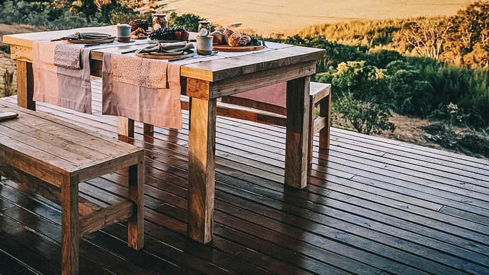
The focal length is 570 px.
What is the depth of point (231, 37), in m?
3.166
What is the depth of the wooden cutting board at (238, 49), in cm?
307.4
